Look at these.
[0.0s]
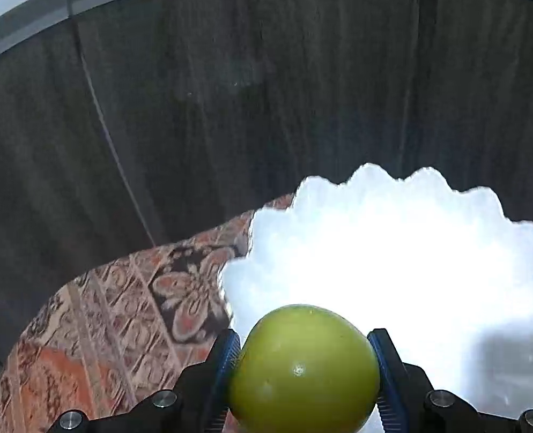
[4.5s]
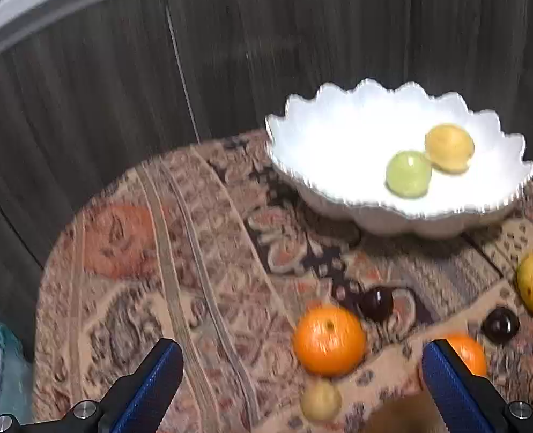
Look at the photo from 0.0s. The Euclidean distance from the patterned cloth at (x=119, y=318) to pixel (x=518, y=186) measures 48.7 cm.
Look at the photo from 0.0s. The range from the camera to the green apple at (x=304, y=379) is 7.4 cm.
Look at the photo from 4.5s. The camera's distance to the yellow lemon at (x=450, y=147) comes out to 31.2 cm.
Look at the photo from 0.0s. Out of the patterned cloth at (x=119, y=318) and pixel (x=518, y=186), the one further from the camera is pixel (x=518, y=186).
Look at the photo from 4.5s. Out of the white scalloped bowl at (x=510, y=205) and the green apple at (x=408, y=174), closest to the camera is the white scalloped bowl.
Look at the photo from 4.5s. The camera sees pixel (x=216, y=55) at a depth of 47.7 cm.
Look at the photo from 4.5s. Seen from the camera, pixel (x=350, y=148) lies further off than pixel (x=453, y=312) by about 17.6 cm.
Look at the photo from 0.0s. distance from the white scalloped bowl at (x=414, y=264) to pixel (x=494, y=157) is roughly 22.2 cm
